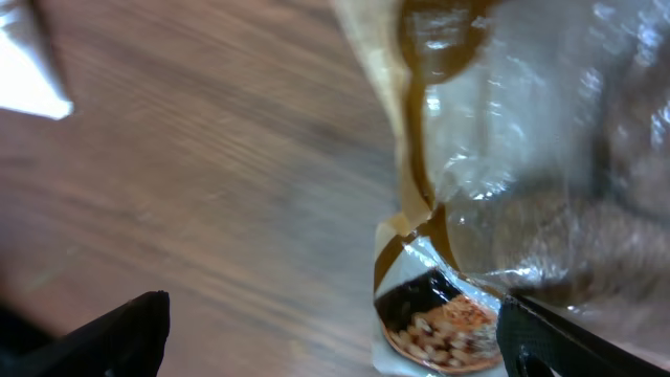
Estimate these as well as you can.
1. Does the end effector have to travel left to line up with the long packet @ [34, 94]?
yes
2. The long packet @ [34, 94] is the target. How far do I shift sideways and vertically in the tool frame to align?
0.140 m to the left; 0.045 m up
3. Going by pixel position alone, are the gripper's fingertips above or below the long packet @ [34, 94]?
below
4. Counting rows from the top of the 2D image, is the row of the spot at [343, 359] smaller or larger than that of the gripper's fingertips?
larger
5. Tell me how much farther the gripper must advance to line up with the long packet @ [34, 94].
0.088 m
